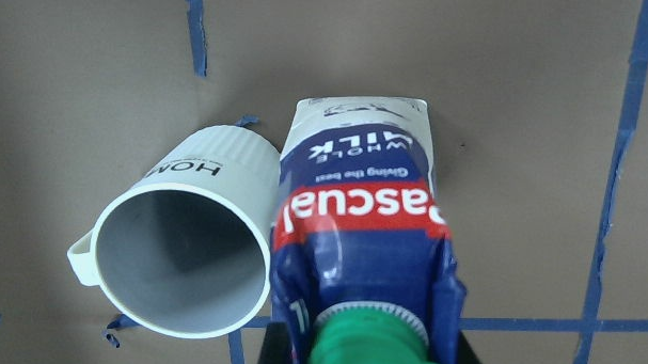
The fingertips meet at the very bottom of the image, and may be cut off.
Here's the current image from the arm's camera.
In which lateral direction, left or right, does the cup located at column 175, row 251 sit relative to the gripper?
Left.
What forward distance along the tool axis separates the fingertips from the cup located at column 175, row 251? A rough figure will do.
5 inches.
